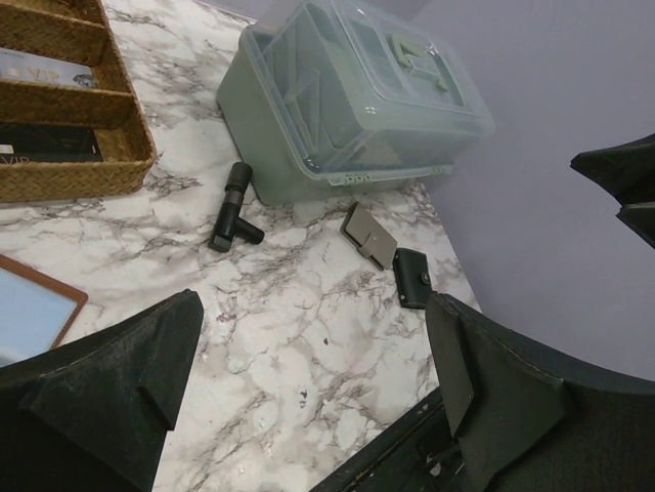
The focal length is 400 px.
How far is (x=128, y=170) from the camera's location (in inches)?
15.03

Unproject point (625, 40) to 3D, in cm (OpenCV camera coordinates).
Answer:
(48.9, -34.9, 65.9)

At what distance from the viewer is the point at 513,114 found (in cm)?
78.8

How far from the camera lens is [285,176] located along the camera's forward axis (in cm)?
49.7

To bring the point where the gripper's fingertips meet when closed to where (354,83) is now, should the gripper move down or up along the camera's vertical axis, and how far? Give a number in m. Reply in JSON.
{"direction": "up", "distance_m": 0.197}

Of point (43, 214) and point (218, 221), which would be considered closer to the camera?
point (43, 214)

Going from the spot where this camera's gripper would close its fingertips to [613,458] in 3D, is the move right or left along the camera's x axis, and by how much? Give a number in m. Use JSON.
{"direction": "right", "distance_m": 0.047}

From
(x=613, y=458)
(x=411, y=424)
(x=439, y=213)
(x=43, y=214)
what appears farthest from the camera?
(x=439, y=213)

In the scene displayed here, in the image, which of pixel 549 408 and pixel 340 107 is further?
pixel 340 107

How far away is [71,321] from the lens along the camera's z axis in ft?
1.139

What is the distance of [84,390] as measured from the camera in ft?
0.265

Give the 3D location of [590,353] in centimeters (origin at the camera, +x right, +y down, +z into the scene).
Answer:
(49.3, 19.4, 75.6)

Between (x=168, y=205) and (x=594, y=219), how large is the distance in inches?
28.18

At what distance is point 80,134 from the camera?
16.23 inches

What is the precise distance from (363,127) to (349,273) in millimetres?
252

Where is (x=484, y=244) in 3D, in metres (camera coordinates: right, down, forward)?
(0.330, -0.014, 0.861)

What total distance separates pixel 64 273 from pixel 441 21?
2.822 feet

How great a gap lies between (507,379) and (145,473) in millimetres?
96

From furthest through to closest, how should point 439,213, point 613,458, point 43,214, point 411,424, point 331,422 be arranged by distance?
point 439,213
point 411,424
point 331,422
point 43,214
point 613,458

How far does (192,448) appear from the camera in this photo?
0.374 meters

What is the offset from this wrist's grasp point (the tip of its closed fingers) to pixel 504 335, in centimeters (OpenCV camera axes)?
(4.9, 0.2, -5.0)

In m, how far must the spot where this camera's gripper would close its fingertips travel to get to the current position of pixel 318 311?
0.402

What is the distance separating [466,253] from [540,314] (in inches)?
7.60

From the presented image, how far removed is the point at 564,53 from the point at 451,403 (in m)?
0.813

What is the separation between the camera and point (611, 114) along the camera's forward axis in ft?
2.246

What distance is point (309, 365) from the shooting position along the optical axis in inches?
19.74

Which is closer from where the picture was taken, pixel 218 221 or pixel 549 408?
pixel 549 408
